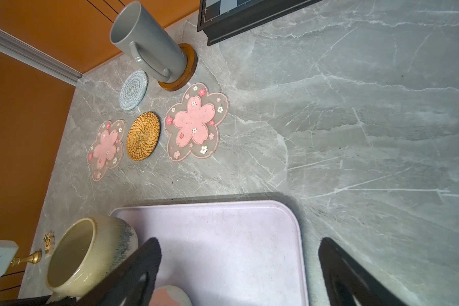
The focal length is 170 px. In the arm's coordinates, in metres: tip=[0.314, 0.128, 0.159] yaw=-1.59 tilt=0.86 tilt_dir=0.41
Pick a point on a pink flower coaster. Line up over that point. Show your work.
Pink flower coaster: at (194, 117)
Spot straight below the gripper: (288, 224)
Gap right in the image ≈ -0.167 m
Gap up in the image ≈ 0.175 m
Image right, in the arm's axes = (cos(yaw), sin(yaw)) = (cos(-1.59), sin(-1.59)) = (-0.019, -1.000)
Image up, in the arm's axes = (-sin(yaw), cos(yaw)) = (1.000, -0.019)
Move = gap right · image right + gap up · image up = -0.167 · (-0.019, -1.000) + 0.175 · (1.000, -0.019) = (0.178, 0.164) m
New position = tip + move = (0.314, 0.128) + (0.178, 0.164) = (0.492, 0.292) m
Distance to move = √(0.178² + 0.164²) = 0.242 m
Lined up before the move (within 0.02 m)? 0.242 ≥ 0.02, so no
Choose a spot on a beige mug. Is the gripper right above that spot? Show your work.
Beige mug: at (99, 241)
Spot straight below the gripper: (288, 224)
Gap right in the image ≈ -0.243 m
Gap up in the image ≈ -0.026 m
Image right, in the arm's axes = (cos(yaw), sin(yaw)) = (cos(-1.59), sin(-1.59)) = (-0.019, -1.000)
Image up, in the arm's axes = (-sin(yaw), cos(yaw)) = (1.000, -0.019)
Move = gap right · image right + gap up · image up = -0.243 · (-0.019, -1.000) + (-0.026) · (1.000, -0.019) = (-0.021, 0.243) m
New position = tip + move = (0.314, 0.128) + (-0.021, 0.243) = (0.293, 0.371) m
Distance to move = √((-0.021)² + 0.243²) = 0.244 m
Lined up (within 0.02 m)? 0.244 ≥ 0.02, so no
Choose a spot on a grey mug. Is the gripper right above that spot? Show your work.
Grey mug: at (138, 35)
Spot straight below the gripper: (288, 224)
Gap right in the image ≈ -0.201 m
Gap up in the image ≈ 0.268 m
Image right, in the arm's axes = (cos(yaw), sin(yaw)) = (cos(-1.59), sin(-1.59)) = (-0.019, -1.000)
Image up, in the arm's axes = (-sin(yaw), cos(yaw)) = (1.000, -0.019)
Move = gap right · image right + gap up · image up = -0.201 · (-0.019, -1.000) + 0.268 · (1.000, -0.019) = (0.272, 0.196) m
New position = tip + move = (0.314, 0.128) + (0.272, 0.196) = (0.586, 0.324) m
Distance to move = √(0.272² + 0.196²) = 0.335 m
Lined up (within 0.02 m)? 0.335 ≥ 0.02, so no
